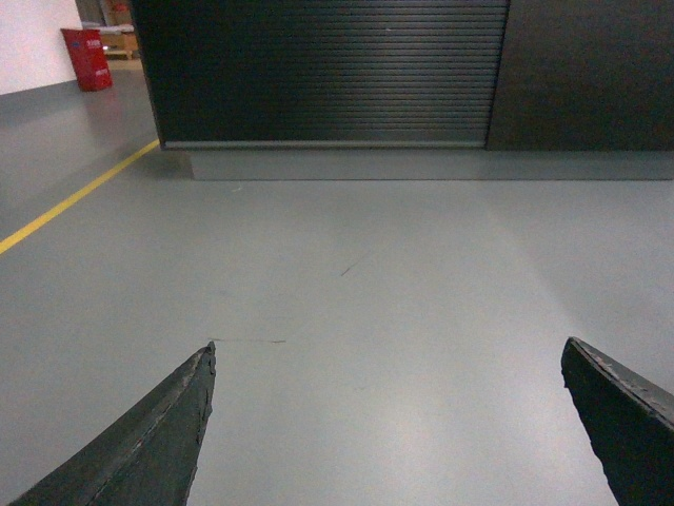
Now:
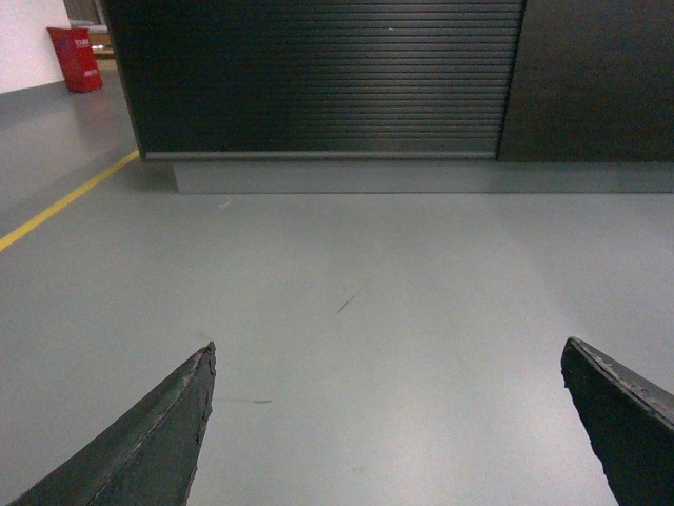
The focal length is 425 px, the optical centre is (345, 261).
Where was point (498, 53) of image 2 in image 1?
[485, 51]
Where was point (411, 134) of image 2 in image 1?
[407, 125]
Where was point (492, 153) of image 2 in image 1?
[481, 142]
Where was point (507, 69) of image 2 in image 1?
[493, 65]
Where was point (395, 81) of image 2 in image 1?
[393, 77]
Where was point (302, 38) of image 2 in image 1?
[309, 37]
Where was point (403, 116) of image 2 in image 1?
[400, 108]
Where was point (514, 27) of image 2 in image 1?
[499, 28]
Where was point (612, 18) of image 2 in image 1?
[587, 20]
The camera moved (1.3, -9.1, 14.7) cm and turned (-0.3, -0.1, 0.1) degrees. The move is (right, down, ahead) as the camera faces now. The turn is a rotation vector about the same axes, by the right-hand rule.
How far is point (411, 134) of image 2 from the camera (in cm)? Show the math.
Same point in image 1: (407, 125)
Lens distortion: small
Without the rotation = (407, 125) rotated by (0.3, 0.1, -0.1) degrees = (408, 122)
Shift in y = 122 - 134 = -12 px
Pixels from centre = 122 - 261 = -139 px
Depth = (focal length * move down - pixels from centre * move ahead) / shift = (425 * (-9.1) - (-139) * 14.7) / (-12) = (-3867.5 - (-2043.3)) / (-12) = -1824.2 / (-12) = 152.0 cm
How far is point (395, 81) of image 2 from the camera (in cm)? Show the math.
Same point in image 1: (393, 77)
Lens distortion: small
Without the rotation = (393, 77) rotated by (0.3, 0.1, -0.1) degrees = (394, 74)
Shift in y = 74 - 81 = -7 px, too small to triangulate
Estimated depth ~ 146.4 cm
